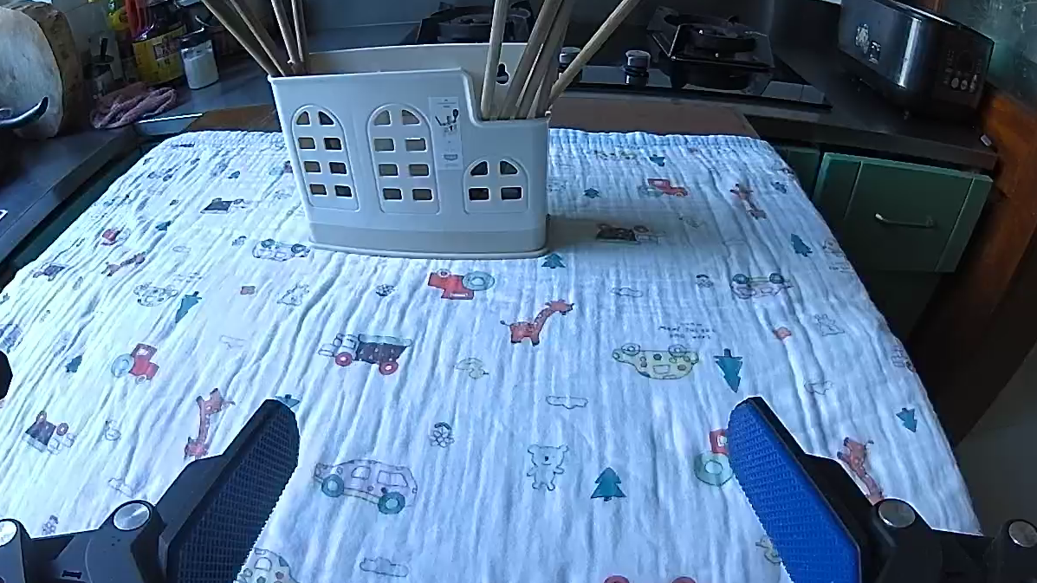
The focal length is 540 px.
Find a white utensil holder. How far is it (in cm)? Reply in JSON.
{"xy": [397, 160], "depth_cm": 35.4}
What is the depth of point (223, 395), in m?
0.288
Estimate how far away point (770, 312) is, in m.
0.338
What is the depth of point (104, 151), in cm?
70.1
